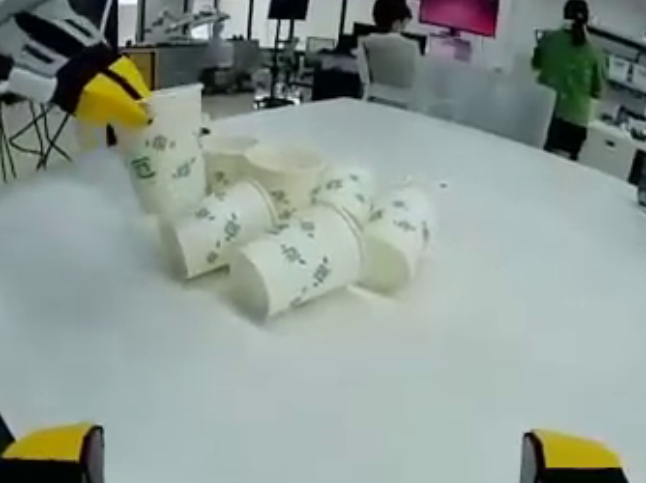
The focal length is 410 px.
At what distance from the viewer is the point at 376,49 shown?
212.0cm

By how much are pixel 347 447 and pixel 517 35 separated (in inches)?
195.55

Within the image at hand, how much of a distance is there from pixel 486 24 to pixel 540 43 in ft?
2.055

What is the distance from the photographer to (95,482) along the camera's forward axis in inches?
2.97

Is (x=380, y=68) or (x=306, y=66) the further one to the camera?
(x=306, y=66)

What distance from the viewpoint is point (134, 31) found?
189.96 inches

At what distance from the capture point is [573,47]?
1813mm

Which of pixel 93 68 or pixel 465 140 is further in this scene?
pixel 465 140

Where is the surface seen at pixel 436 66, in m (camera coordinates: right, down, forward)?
(0.343, -0.524, 1.114)

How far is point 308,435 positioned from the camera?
0.214m

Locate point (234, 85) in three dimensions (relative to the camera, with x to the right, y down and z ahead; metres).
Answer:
(-1.129, -2.016, 4.929)

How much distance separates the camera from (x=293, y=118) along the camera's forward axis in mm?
924

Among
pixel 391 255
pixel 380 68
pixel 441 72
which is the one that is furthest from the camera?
pixel 380 68

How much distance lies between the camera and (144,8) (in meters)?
4.740

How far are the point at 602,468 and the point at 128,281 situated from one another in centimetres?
34.2

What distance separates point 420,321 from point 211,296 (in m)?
0.169

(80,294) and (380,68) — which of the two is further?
(380,68)

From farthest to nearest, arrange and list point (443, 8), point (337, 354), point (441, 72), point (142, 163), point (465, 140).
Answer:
point (443, 8)
point (441, 72)
point (465, 140)
point (337, 354)
point (142, 163)

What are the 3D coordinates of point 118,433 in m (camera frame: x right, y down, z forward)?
(-0.114, 0.110, 0.192)

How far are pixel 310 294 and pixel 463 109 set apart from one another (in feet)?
3.255

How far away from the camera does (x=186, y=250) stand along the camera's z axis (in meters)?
0.304

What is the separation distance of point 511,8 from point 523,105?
3.941 m

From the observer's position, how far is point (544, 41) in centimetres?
196.7
